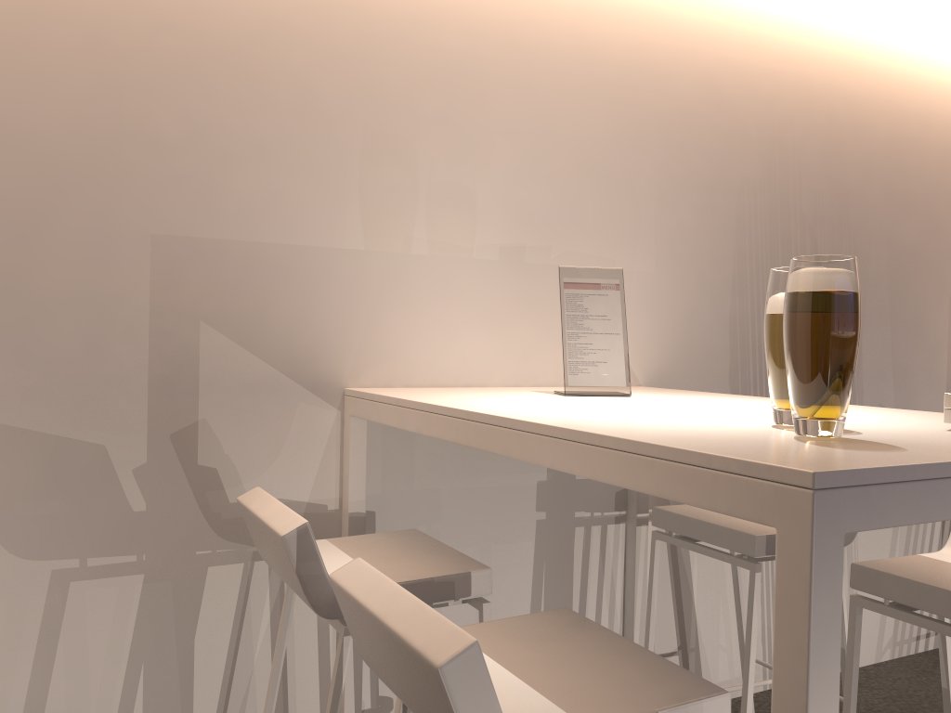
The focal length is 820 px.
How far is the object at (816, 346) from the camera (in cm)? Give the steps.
Edges: (821, 255), (821, 436)
Physical size: about 26.4 cm
Size in the image = 436 - 255 = 181 px
Depth = focal length * physical size / size in the image = 820 * 26.4 / 181 = 119.6 cm
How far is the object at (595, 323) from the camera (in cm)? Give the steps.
Edges: (595, 267), (595, 395)
Physical size: about 32.7 cm
Size in the image = 395 - 267 = 128 px
Depth = focal length * physical size / size in the image = 820 * 32.7 / 128 = 209.5 cm
